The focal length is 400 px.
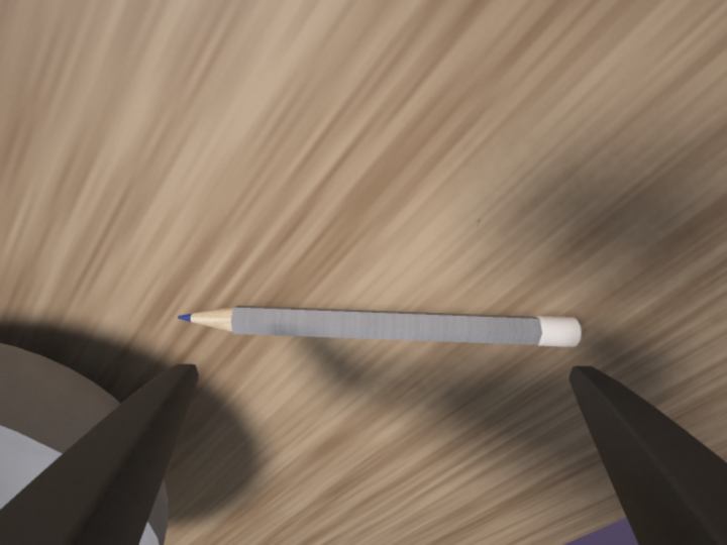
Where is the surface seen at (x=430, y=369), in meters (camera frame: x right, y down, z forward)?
(0.026, 0.038, 0.157)

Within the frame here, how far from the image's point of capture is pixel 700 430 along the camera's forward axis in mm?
175

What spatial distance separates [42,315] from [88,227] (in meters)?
0.046

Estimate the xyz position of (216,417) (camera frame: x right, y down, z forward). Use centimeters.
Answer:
(-6.3, 6.2, 17.4)

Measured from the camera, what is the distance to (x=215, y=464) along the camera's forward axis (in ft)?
0.633

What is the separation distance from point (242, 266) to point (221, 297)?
1.5 cm

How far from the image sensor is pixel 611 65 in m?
0.099

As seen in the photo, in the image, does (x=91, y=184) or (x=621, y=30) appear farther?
(x=91, y=184)

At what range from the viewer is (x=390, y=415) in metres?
0.172

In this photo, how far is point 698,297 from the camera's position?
0.137 meters

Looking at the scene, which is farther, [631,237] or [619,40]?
[631,237]

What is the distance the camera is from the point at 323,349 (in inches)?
5.97

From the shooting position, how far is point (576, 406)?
0.549 ft

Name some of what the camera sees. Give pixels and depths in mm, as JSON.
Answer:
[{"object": "pencil", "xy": [393, 325], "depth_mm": 133}]

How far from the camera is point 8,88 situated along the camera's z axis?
10.3cm

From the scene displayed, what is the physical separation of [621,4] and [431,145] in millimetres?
52

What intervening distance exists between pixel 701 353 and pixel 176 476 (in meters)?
0.234
